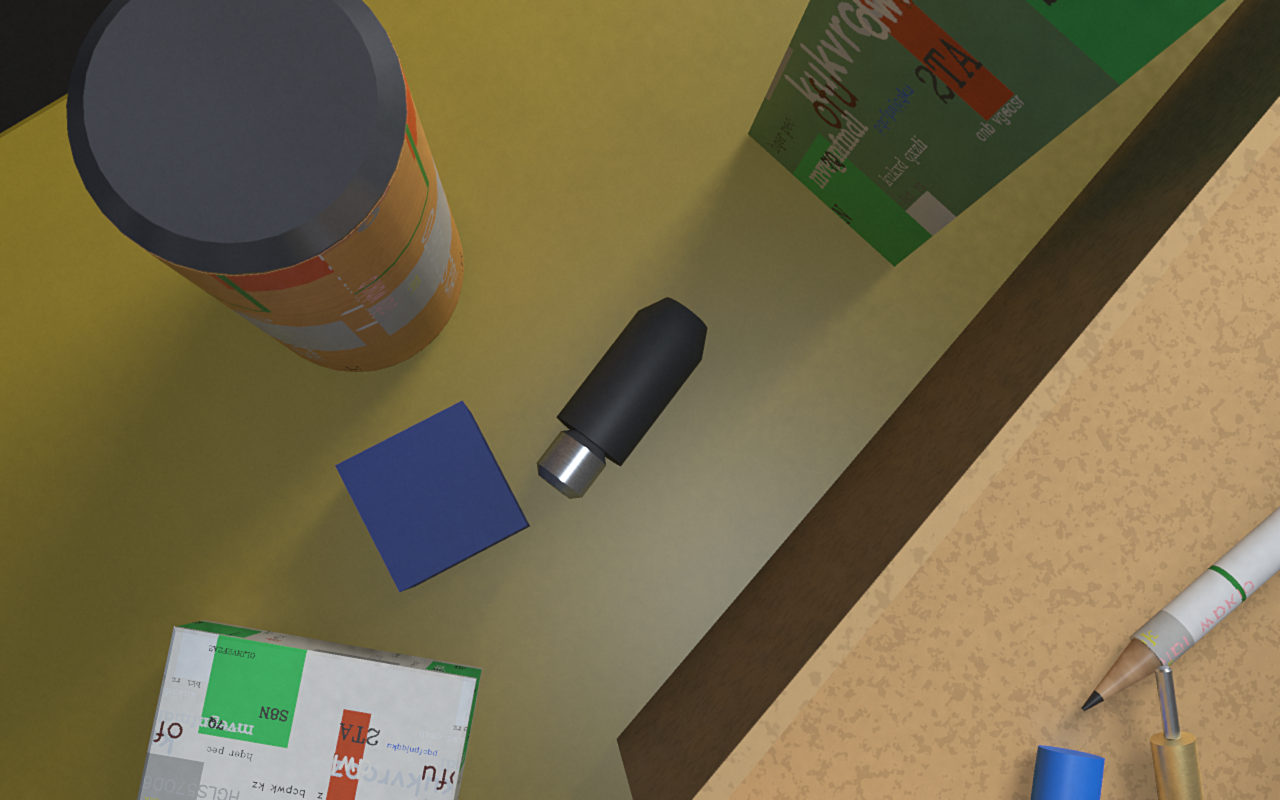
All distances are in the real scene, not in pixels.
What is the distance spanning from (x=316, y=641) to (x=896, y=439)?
148 millimetres

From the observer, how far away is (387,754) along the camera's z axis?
301mm

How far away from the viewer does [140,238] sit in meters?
0.206

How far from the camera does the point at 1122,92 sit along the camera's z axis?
356mm

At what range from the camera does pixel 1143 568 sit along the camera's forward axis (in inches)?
13.41

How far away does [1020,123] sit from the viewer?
0.785ft

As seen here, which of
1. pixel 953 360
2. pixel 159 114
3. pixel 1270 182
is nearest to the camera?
pixel 159 114

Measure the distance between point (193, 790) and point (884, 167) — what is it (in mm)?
209

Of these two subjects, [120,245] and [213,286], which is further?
[120,245]

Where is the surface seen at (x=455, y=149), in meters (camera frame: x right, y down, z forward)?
(-0.048, -0.065, 0.344)

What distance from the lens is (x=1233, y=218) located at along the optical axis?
35.2cm

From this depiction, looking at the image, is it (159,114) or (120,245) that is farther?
(120,245)

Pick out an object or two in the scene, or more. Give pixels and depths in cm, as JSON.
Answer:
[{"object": "can", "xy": [272, 168], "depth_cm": 20.6}, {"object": "plug", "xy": [624, 395], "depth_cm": 32.0}]

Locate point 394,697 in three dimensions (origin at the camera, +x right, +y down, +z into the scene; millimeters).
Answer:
(-56, 68, 303)

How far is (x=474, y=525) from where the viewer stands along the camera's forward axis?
0.993 ft

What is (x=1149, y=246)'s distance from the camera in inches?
9.08

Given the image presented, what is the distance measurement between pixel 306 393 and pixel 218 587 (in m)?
0.053

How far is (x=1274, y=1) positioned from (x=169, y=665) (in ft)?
0.982
